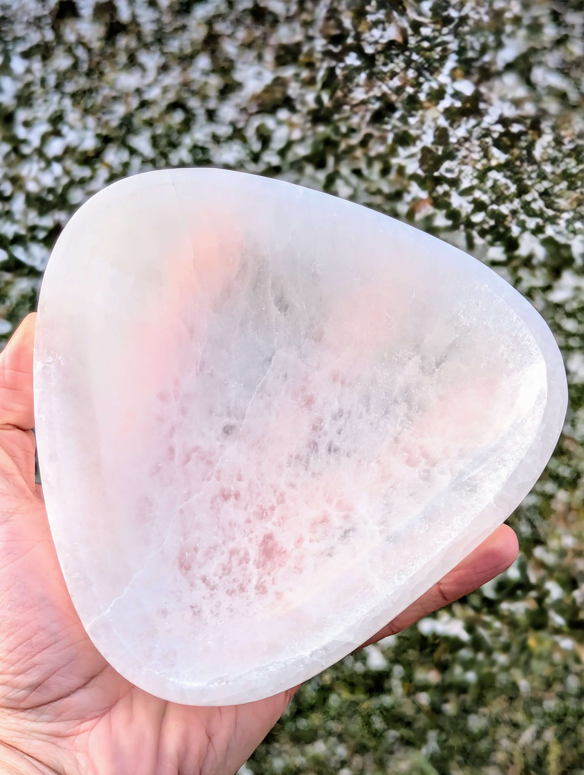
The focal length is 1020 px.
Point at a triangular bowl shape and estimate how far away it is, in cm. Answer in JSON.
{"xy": [271, 424], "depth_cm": 32.4}
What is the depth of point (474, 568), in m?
0.32
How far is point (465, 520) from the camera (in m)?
0.29
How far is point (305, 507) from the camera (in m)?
0.32
